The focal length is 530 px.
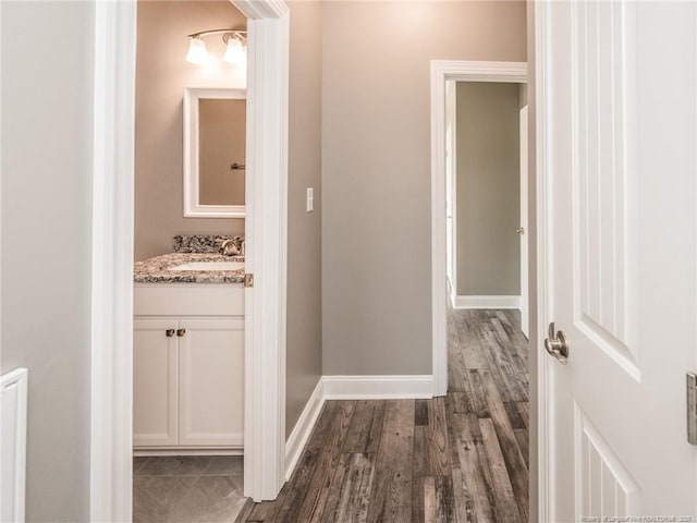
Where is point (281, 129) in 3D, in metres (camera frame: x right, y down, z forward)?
(-0.26, -0.52, 2.10)

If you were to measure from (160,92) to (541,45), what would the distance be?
2357mm

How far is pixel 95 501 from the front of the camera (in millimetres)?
928

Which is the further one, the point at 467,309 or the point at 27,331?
the point at 467,309

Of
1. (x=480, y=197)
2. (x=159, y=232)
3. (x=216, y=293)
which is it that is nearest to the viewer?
(x=216, y=293)

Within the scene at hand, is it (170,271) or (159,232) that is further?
(159,232)

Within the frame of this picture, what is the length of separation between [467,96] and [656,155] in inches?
216

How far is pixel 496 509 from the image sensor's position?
1.99m

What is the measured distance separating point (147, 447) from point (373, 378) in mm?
1419

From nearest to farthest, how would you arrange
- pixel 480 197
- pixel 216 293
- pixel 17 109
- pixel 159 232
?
pixel 17 109 → pixel 216 293 → pixel 159 232 → pixel 480 197

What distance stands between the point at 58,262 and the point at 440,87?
2.82 meters

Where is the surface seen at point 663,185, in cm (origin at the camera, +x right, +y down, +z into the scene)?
(42, -10, 70)

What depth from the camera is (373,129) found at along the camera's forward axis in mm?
3258

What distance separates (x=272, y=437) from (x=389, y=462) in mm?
624

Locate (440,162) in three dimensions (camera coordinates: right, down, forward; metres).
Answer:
(0.56, -0.60, 3.23)

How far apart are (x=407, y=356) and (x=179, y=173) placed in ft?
5.79

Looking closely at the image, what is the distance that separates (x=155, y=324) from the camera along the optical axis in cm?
233

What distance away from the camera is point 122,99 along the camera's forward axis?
3.14 ft

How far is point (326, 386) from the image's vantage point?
332 cm

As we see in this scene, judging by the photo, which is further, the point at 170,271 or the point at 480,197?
the point at 480,197

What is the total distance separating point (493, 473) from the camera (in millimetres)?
2273

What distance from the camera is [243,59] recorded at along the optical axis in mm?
2986

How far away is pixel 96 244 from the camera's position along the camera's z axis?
0.91 meters
